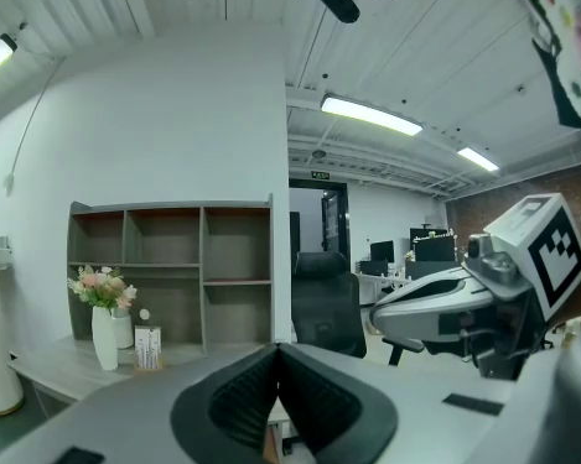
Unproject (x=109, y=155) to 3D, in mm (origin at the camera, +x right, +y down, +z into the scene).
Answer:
(-886, -413, 664)

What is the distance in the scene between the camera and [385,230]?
3.693 m

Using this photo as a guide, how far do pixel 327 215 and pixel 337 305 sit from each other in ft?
9.448

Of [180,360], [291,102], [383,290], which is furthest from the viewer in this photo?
[383,290]

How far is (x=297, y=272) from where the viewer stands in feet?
3.468

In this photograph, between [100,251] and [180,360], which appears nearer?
[180,360]

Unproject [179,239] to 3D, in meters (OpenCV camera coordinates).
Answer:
(-0.456, 0.024, 0.687)

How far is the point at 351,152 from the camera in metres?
2.750

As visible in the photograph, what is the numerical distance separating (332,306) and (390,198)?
3584 mm

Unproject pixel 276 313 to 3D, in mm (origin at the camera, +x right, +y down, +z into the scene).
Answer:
(-54, 345, 738)

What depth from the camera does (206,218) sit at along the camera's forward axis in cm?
65.9

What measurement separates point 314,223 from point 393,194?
6.219 feet

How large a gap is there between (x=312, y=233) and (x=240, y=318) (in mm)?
3078

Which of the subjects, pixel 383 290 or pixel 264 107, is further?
pixel 383 290

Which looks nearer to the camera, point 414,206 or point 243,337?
point 243,337

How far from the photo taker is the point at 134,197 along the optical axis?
2.204 ft

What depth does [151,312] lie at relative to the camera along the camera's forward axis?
61.5 cm

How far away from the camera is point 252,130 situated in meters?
0.835

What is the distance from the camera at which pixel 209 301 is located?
0.662 m

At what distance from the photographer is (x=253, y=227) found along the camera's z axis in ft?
2.511

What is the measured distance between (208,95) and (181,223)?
694 mm

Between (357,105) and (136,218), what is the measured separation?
183.4 centimetres

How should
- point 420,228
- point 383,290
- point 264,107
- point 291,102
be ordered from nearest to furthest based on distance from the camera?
point 264,107, point 291,102, point 383,290, point 420,228
